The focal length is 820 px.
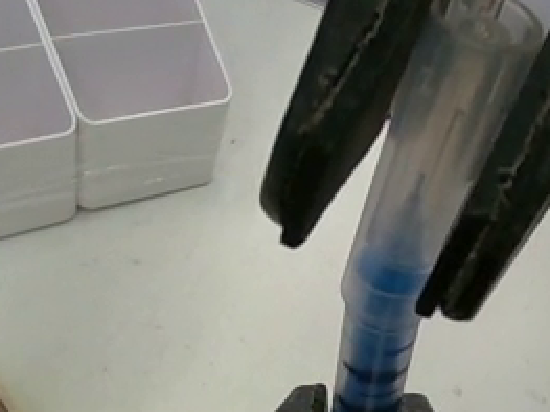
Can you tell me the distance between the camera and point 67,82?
1.619 feet

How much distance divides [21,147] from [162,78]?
10.5 centimetres

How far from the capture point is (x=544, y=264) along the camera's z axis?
0.563 meters

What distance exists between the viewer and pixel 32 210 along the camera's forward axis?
1.619ft

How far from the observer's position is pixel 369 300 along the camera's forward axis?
0.349ft

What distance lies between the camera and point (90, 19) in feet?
1.719

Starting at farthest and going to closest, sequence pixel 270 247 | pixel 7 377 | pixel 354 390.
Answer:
1. pixel 270 247
2. pixel 7 377
3. pixel 354 390

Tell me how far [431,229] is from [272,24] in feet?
2.045

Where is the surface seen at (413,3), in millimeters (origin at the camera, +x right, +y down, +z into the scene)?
(12, -17, 72)

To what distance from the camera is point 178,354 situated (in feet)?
1.519

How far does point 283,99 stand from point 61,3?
0.593 feet

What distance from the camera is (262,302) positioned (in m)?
0.499

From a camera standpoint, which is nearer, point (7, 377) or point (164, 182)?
point (7, 377)

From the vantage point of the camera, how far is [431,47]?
79 mm

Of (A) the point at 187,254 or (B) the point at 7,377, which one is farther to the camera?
(A) the point at 187,254

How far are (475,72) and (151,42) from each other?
17.77 inches

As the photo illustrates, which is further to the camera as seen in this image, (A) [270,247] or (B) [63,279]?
(A) [270,247]

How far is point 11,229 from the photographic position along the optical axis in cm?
49.8

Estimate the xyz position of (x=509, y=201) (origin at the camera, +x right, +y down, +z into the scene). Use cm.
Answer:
(2.0, 0.0, 6.9)

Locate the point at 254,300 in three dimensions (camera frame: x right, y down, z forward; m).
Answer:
(-0.012, 0.057, 0.498)

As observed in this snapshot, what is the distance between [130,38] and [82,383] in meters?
0.200

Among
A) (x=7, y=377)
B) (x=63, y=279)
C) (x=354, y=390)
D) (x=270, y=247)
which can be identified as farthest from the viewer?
(x=270, y=247)
